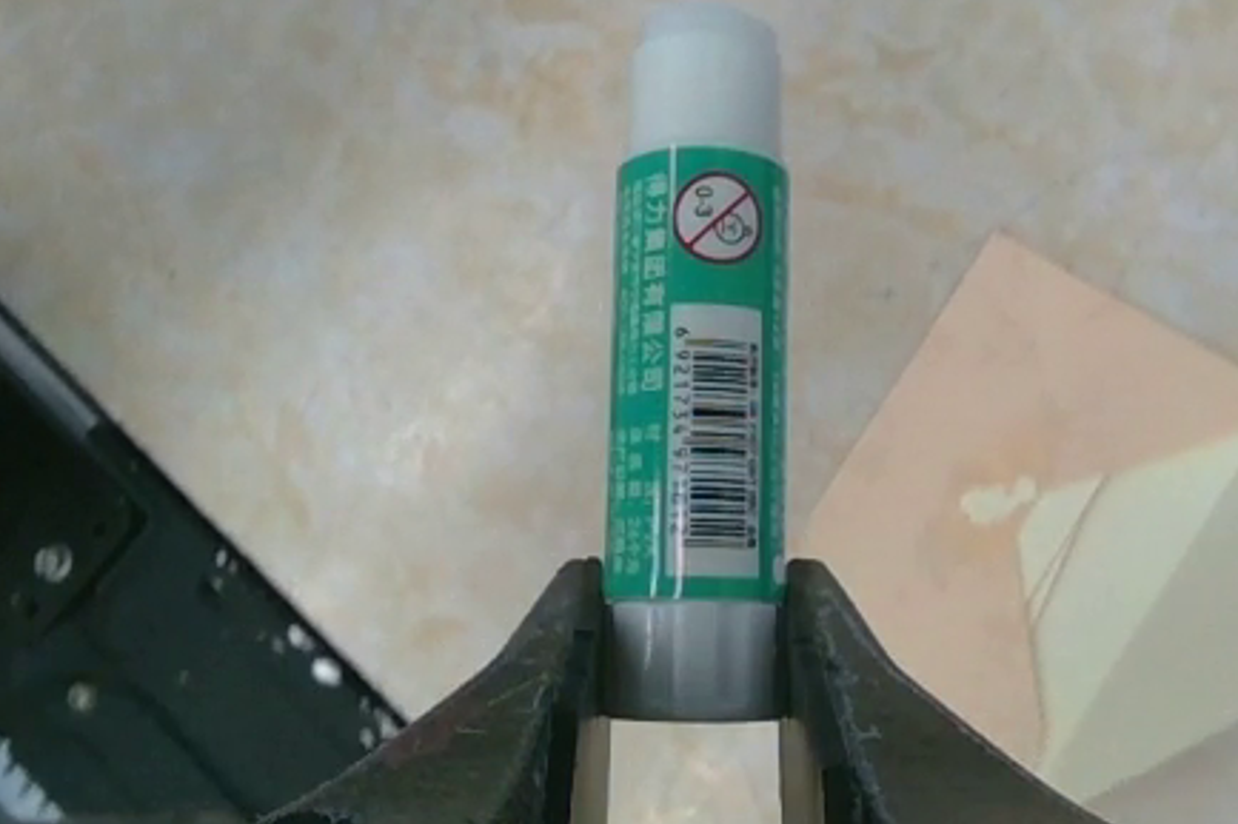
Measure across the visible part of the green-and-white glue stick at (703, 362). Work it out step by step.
Physical span ≈ 1.8 cm
Edges: (613, 361), (781, 363)
Span in pixels = √((781 - 613)² + (363 - 361)²) = 168 px
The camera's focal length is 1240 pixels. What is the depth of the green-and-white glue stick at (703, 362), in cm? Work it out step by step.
Depth = focal length × physical span / span in pixels = 1240 × 1.8 / 168 = 13.3 cm
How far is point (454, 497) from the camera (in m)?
0.464
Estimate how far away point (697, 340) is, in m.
0.127
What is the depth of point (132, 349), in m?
0.503
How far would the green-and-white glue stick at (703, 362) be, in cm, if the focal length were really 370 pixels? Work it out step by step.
Depth = focal length × physical span / span in pixels = 370 × 1.8 / 168 = 4.0 cm
